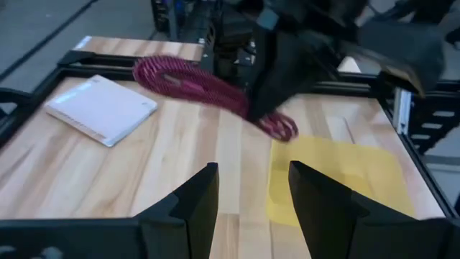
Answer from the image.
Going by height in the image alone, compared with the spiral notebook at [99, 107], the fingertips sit lower.
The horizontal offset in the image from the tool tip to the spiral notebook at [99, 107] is 11 inches left.
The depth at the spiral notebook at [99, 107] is 18 inches.
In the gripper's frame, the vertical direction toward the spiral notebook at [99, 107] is down.
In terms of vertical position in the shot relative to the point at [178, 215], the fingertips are further up.
